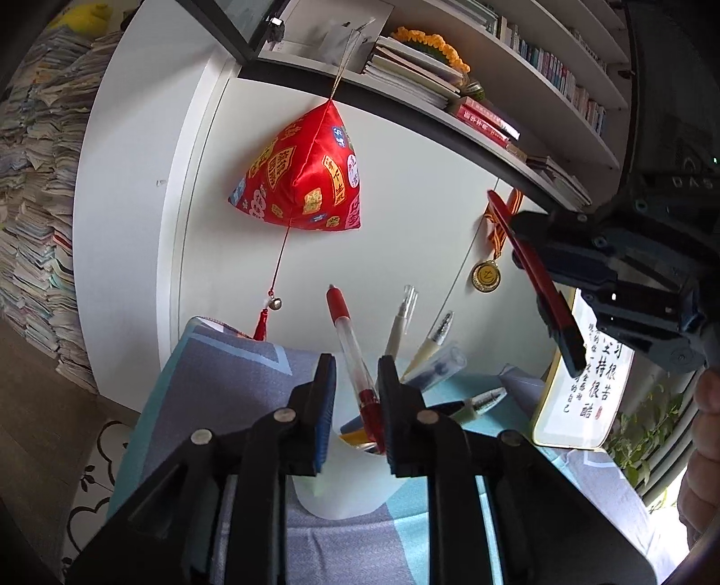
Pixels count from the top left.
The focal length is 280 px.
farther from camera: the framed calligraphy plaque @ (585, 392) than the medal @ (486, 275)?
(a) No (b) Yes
(a)

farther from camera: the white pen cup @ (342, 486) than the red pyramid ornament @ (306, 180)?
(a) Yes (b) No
(b)

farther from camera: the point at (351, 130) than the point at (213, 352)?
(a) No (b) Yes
(b)

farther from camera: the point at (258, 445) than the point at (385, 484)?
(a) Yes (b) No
(b)

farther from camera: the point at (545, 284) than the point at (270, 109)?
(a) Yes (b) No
(b)

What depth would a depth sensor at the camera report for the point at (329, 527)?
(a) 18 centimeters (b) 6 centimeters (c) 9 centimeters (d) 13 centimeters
(d)

